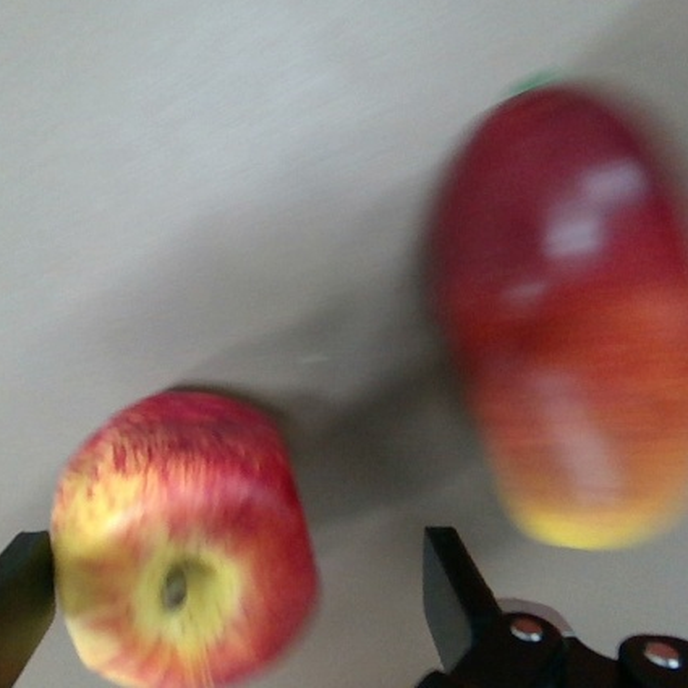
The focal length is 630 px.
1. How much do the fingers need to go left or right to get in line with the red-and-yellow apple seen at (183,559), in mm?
Left 13 mm
